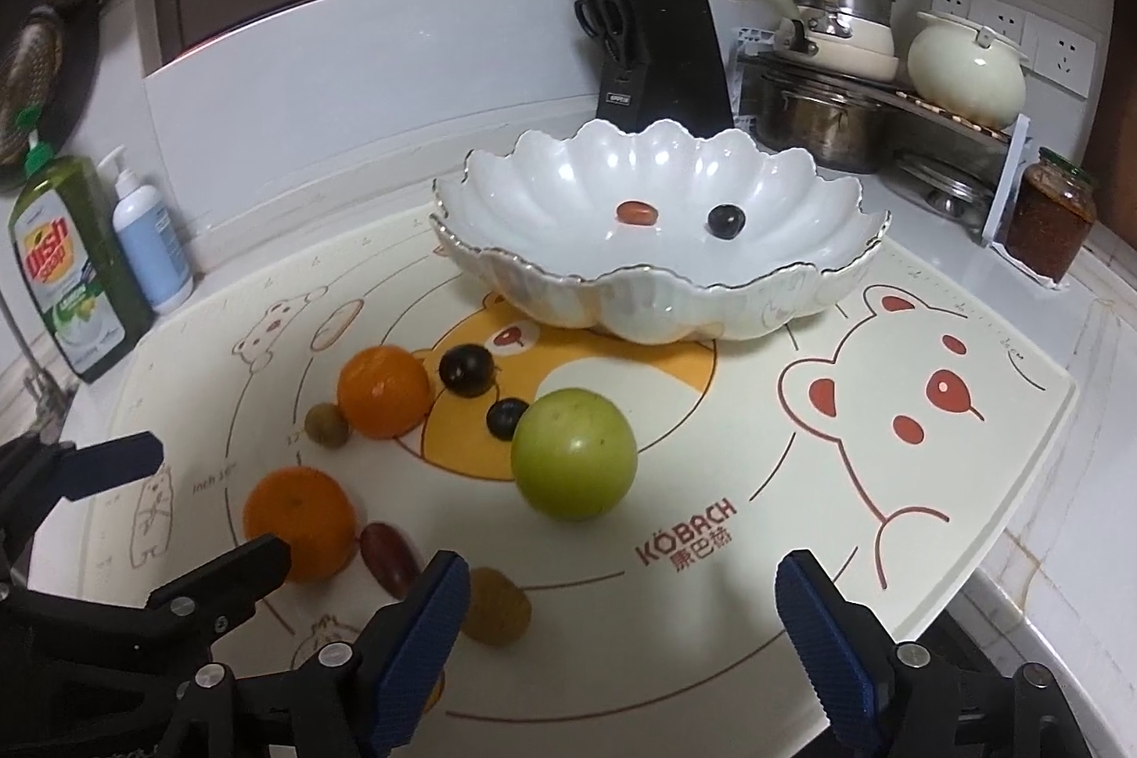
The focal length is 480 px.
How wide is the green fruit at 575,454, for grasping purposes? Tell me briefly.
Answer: Around 0.046 m, I'd say.
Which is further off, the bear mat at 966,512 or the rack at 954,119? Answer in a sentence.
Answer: The rack is further away.
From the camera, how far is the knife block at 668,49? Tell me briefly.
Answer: Close to 0.403 m.
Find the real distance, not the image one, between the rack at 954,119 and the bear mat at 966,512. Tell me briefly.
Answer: Around 0.457 m, point to point.
